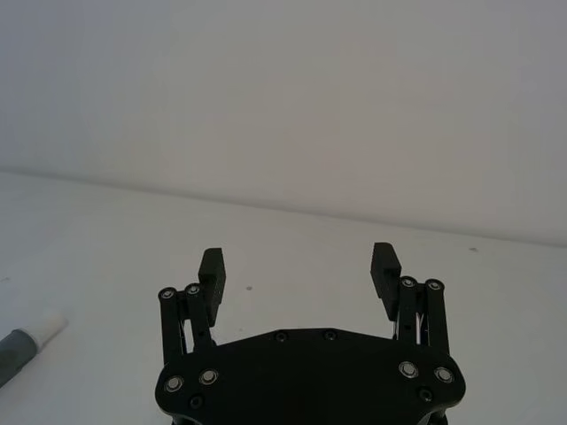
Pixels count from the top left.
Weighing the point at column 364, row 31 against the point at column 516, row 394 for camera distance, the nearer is the point at column 516, row 394.
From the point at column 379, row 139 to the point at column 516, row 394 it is 28.0 centimeters.
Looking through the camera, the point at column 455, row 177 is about 41.6 centimeters away.
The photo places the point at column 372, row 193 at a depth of 45.1 centimeters.
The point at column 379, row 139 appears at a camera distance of 41.4 centimeters.
